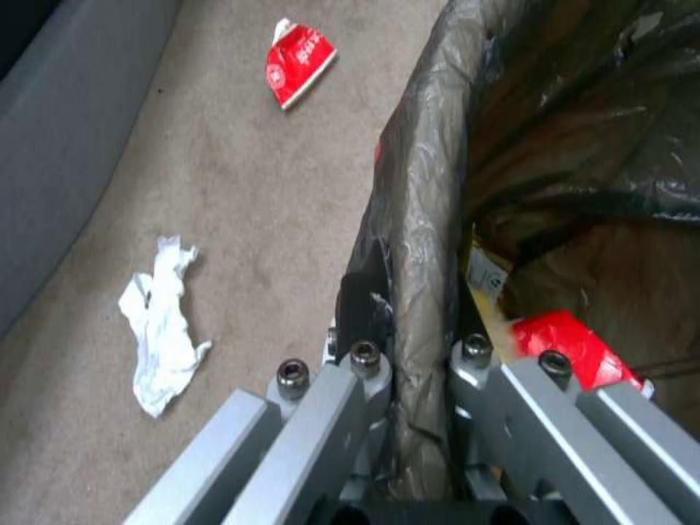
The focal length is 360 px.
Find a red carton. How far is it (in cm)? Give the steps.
Pixel: (298, 60)
Edges: (267, 84), (316, 30)
Apparent span = √((316 − 267)² + (84 − 30)²) = 73 px
Physical span ≈ 15.4 cm
Distance from the camera = focal length × physical span / apparent span = 360 × 15.4 / 73 = 75.9 cm
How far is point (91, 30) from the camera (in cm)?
61.1
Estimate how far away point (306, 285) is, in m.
0.542
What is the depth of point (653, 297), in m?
0.277
